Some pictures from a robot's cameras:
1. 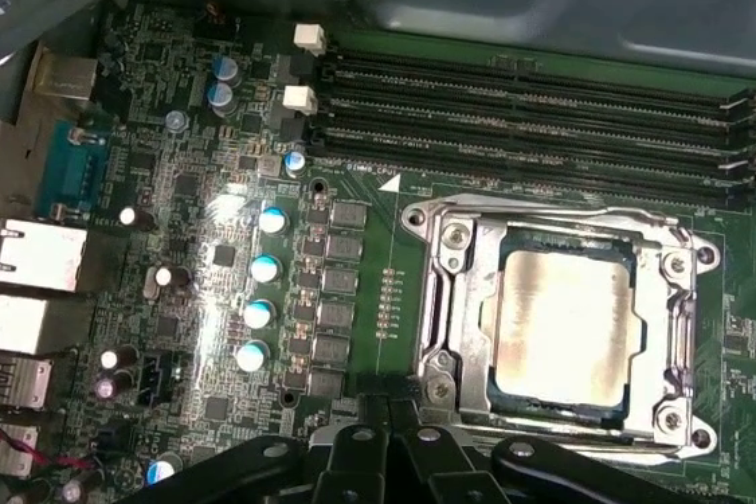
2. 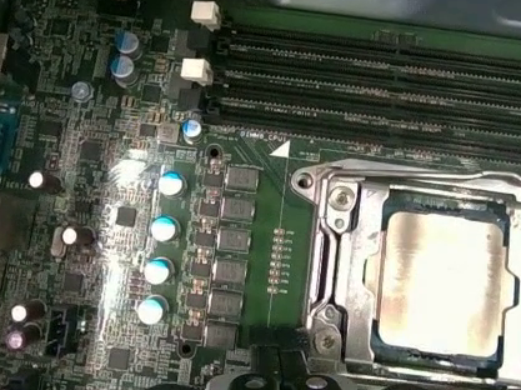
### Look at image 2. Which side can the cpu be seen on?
right

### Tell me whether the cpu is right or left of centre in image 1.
right

